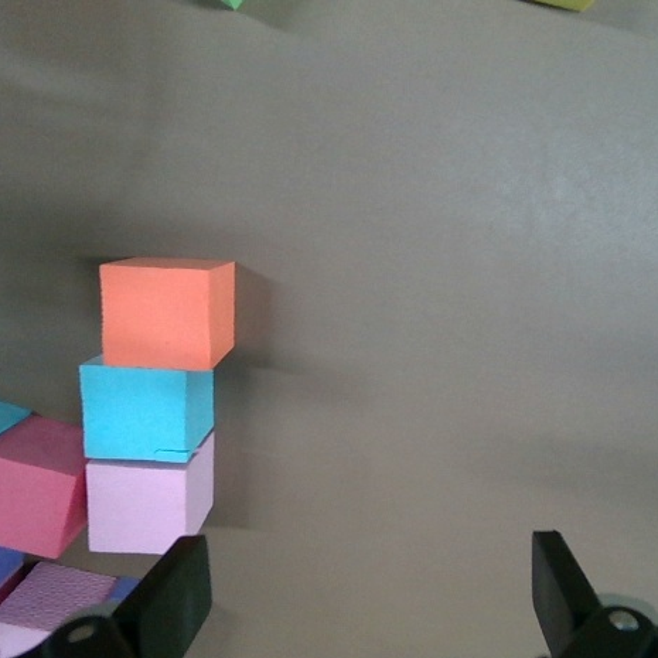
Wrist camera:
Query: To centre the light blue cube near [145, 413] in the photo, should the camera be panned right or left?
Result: Left
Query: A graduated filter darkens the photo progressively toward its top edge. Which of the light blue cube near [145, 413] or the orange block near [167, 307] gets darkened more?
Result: The orange block
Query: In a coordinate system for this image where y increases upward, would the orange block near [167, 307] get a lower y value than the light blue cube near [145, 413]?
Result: No
